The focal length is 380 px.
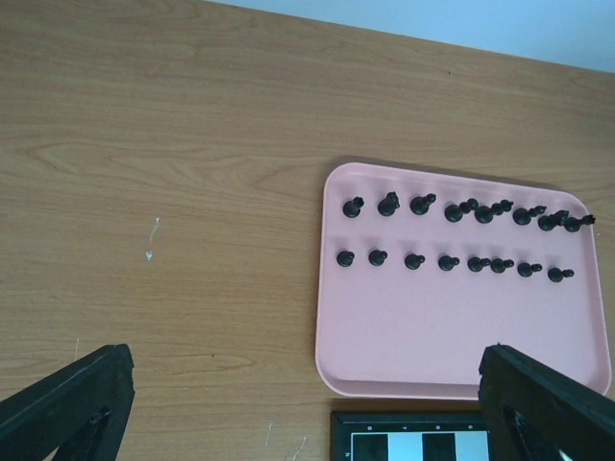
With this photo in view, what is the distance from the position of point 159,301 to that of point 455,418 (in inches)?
11.17

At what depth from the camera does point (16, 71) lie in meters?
0.35

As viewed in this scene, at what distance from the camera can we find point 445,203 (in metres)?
0.40

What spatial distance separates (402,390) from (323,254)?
0.14 meters

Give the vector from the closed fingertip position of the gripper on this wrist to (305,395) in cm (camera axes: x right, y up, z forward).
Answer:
(0.0, -10.9, 23.6)

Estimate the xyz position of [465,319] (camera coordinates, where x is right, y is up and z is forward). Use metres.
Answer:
(0.161, -0.086, 0.372)

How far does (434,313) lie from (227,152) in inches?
10.18

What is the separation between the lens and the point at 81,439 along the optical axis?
0.08 metres

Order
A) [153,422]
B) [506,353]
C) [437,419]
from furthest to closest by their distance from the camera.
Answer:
[437,419]
[153,422]
[506,353]

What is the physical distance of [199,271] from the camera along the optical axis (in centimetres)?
33.9

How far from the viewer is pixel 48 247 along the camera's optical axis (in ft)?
1.05

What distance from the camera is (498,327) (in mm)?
377

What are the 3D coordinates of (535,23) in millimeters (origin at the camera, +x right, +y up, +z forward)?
(263, 237, 421)

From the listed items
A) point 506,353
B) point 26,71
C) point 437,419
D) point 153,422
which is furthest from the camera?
point 26,71

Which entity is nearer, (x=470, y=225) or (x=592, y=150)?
(x=470, y=225)

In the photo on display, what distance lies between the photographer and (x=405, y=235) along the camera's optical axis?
0.38 metres

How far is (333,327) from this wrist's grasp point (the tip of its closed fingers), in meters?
0.26

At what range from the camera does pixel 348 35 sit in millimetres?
431

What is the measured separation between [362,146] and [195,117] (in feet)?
0.57

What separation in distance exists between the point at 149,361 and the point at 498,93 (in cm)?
47.9

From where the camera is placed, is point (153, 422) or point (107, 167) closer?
point (153, 422)

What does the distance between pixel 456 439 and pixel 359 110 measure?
0.34m

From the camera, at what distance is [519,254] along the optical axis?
0.40 m

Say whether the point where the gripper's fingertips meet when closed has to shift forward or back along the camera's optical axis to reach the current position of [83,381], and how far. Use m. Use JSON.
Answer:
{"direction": "back", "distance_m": 0.021}

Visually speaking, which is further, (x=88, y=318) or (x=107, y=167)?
(x=107, y=167)

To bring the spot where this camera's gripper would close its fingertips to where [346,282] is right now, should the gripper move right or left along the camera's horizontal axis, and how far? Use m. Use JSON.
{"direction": "right", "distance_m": 0.040}

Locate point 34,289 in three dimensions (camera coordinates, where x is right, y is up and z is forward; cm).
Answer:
(-22.5, -4.8, 31.1)
